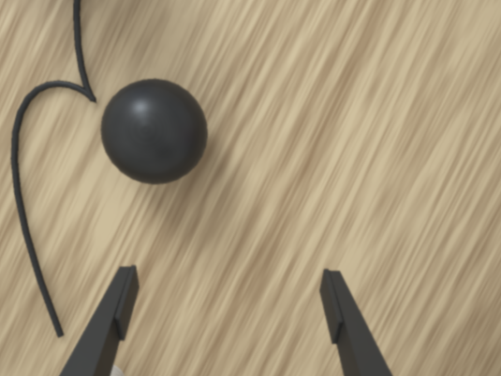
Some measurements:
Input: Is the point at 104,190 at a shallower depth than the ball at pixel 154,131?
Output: No
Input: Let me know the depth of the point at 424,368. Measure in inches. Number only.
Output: 12.1
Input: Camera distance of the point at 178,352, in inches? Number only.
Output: 11.4
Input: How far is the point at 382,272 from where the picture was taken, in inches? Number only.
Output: 11.7
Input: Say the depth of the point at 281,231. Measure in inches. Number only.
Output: 11.3
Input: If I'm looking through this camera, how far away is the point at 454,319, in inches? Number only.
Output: 12.0
